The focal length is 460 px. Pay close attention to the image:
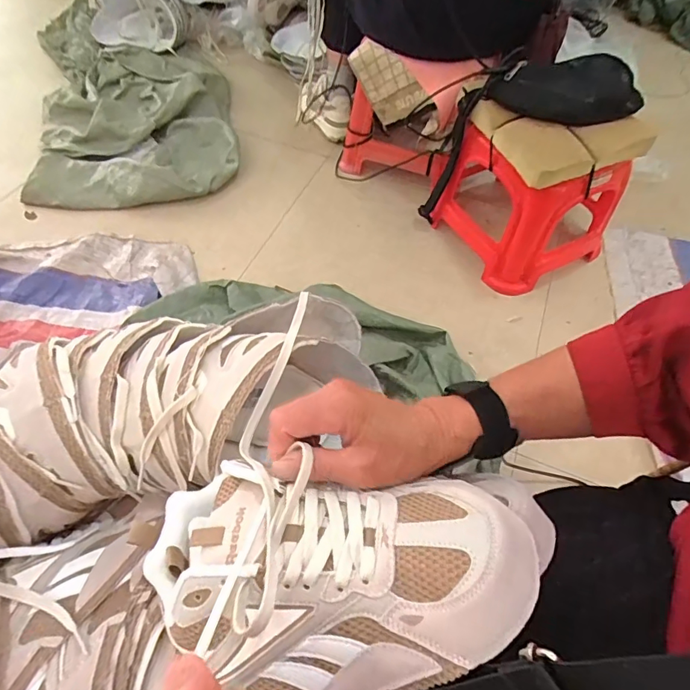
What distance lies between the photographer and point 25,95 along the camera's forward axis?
4.076 ft

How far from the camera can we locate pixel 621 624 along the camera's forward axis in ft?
0.912

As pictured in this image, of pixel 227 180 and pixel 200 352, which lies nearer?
pixel 200 352

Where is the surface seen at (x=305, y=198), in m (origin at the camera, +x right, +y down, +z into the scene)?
(-0.092, -0.350, 1.085)

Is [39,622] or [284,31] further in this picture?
[284,31]

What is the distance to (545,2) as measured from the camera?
78.4 centimetres

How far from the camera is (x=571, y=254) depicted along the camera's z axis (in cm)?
95.7

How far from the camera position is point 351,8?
1.029 meters

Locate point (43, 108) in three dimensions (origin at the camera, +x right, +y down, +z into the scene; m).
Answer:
(-0.815, -0.642, 1.230)

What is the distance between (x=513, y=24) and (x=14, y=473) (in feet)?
3.222

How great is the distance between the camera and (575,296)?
3.177 ft

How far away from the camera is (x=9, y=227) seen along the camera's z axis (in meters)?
1.020

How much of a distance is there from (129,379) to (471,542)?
301 mm

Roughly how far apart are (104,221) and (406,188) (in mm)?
707

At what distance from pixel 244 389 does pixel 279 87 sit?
1322 millimetres

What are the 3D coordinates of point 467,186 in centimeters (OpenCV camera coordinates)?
(31.3, -40.4, 114.9)

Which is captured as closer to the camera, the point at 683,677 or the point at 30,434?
the point at 683,677

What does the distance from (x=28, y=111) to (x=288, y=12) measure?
2.578 ft

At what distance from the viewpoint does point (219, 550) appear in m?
0.292

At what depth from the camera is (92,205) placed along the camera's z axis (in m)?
1.062

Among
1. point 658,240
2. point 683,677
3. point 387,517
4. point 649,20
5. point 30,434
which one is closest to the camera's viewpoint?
point 683,677

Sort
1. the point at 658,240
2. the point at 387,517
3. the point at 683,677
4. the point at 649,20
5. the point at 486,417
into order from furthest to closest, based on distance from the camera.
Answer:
the point at 649,20 → the point at 658,240 → the point at 486,417 → the point at 387,517 → the point at 683,677

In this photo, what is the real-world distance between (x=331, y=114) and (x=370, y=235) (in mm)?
396
